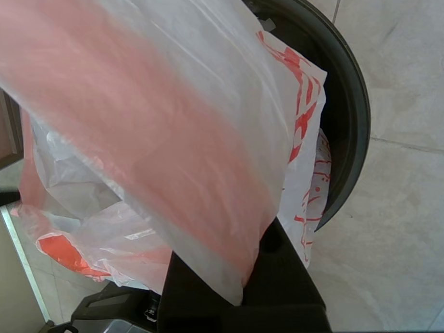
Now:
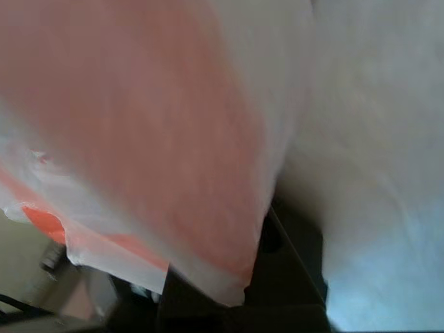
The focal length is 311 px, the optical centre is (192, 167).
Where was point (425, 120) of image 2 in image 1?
[403, 253]
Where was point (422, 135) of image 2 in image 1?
[400, 265]
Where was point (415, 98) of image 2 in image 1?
[394, 234]
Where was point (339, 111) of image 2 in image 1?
[332, 235]
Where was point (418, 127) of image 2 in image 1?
[397, 257]
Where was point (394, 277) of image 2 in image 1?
out of view
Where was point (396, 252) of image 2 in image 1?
out of view
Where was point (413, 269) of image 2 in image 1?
out of view
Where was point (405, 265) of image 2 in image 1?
out of view
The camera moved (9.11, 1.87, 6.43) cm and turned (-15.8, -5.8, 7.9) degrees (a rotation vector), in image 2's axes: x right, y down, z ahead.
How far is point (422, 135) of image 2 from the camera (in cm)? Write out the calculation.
Same point in image 1: (400, 265)
Lens distortion: small
Corrected for the turn = (400, 265) rotated by (15.8, 5.8, -7.9) degrees = (447, 148)
Parallax in x = 447 - 422 = 25 px
Pixels from centre = 447 - 192 = 255 px
Depth = (focal length * move right - pixels from centre * move ahead) / parallax = (311 * 9.11 - 255 * 6.43) / 25 = (2833.21 - 1639.65) / 25 = 1193.56 / 25 = 47.7 cm
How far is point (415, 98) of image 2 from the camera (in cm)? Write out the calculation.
Same point in image 1: (394, 234)
Lens distortion: small
Corrected for the turn = (394, 234) rotated by (15.8, 5.8, -7.9) degrees = (442, 117)
Parallax in x = 442 - 415 = 27 px
Pixels from centre = 442 - 192 = 250 px
Depth = (focal length * move right - pixels from centre * move ahead) / parallax = (311 * 9.11 - 250 * 6.43) / 27 = (2833.21 - 1607.5) / 27 = 1225.71 / 27 = 45.4 cm
